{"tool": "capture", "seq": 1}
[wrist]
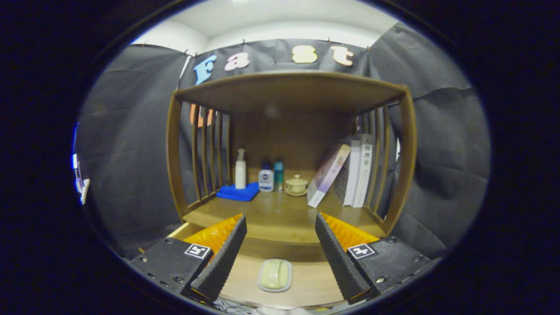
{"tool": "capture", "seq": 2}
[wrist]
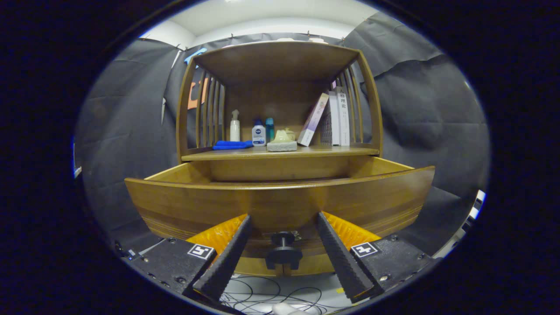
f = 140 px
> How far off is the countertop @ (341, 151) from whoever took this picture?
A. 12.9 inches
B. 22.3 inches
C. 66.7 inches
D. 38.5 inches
A
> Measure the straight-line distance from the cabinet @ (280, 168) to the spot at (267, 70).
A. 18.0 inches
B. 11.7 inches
A
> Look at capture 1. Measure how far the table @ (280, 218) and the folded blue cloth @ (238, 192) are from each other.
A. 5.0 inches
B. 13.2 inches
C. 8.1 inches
C
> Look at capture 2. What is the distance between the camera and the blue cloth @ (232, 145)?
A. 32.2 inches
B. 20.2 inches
B
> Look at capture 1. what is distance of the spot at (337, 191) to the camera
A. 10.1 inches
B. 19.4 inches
B
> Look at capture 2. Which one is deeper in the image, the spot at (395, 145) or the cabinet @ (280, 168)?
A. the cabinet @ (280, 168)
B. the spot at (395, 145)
B
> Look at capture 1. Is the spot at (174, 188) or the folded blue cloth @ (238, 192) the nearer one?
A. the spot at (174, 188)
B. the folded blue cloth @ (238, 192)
A
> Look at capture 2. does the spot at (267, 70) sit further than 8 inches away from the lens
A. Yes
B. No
A
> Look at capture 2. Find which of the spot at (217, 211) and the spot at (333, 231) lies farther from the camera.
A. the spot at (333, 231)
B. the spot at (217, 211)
B
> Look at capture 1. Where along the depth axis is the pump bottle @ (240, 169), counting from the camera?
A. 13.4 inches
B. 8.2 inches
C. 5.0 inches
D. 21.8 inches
D
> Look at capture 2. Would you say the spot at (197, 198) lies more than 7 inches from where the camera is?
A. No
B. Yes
A
